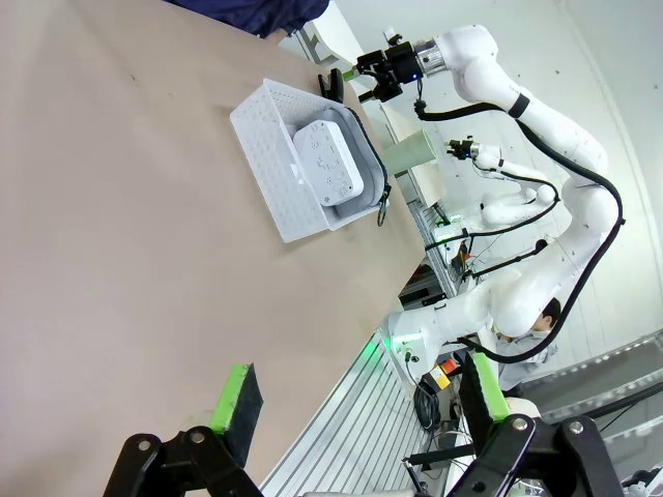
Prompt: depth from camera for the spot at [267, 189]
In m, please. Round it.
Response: ~0.48 metres.

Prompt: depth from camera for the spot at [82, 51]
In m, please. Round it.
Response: ~0.28 metres.

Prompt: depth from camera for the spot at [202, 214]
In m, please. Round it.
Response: ~0.38 metres.

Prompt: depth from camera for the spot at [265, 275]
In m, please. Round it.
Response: ~0.44 metres.

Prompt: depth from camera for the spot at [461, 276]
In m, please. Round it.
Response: ~2.55 metres.

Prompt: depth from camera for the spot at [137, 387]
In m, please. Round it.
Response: ~0.25 metres.

